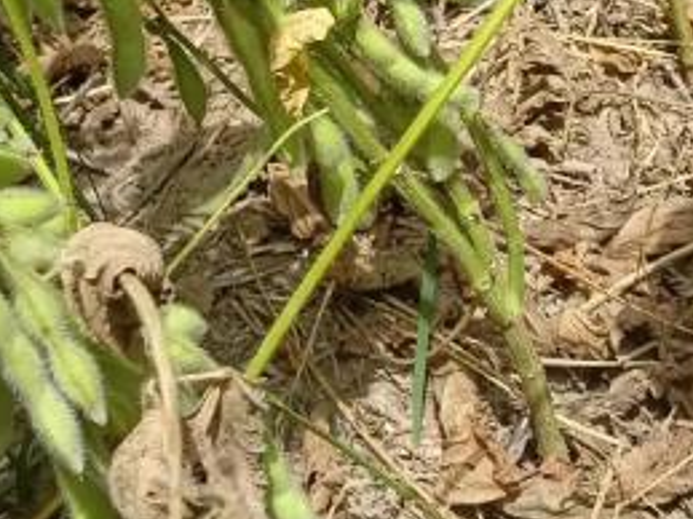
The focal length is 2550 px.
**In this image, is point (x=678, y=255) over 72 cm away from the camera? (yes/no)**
yes

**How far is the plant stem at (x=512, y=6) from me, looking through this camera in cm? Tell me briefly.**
Estimated at 71.0 cm.

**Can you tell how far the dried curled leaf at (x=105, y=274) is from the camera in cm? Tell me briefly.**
That's 62.3 cm.

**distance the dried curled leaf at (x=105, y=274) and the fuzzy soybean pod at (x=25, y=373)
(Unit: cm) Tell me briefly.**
Approximately 3.5 cm.

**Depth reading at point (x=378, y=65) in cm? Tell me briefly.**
It's roughly 76.5 cm from the lens.

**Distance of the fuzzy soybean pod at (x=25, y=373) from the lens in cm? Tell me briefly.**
Approximately 60.0 cm.

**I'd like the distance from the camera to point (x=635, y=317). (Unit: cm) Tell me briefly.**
The camera is 90.8 cm from point (x=635, y=317).

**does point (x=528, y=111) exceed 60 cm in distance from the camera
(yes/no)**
yes

